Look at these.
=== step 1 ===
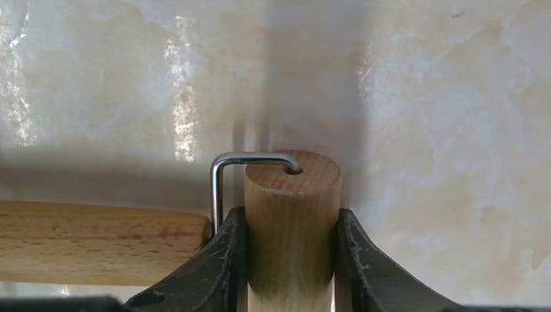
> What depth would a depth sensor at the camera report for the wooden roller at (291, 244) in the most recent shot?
That's 0.121 metres.
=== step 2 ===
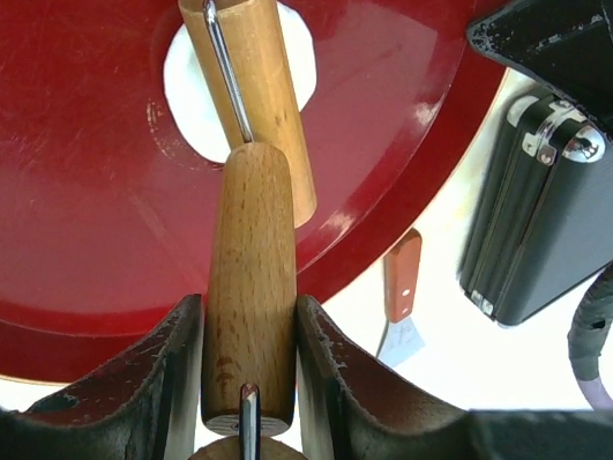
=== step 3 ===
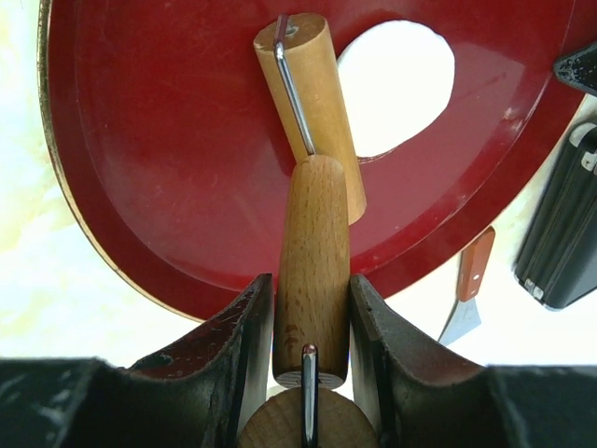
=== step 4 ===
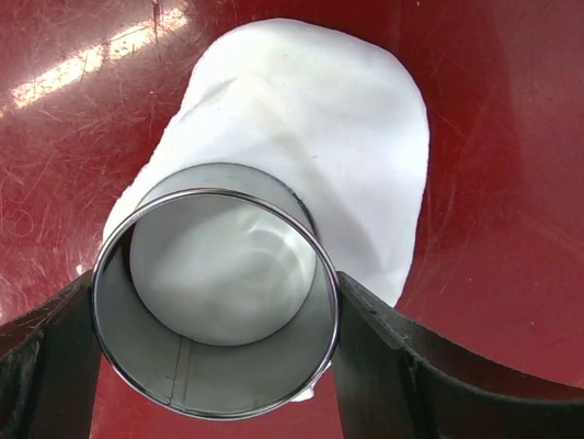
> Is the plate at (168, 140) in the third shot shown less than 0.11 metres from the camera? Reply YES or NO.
NO
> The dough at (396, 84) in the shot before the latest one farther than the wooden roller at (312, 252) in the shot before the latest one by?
0.062 metres, approximately.
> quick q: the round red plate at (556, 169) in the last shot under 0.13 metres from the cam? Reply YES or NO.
NO
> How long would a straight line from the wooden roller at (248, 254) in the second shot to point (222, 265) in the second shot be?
~0.008 metres
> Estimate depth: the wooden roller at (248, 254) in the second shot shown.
Around 0.138 metres.
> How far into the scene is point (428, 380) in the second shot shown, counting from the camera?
It's 0.636 metres away.
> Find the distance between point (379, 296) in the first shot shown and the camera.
Approximately 0.073 metres.
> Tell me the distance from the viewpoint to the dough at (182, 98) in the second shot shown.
Roughly 0.197 metres.
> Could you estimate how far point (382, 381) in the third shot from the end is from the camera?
Looks like 0.085 metres.
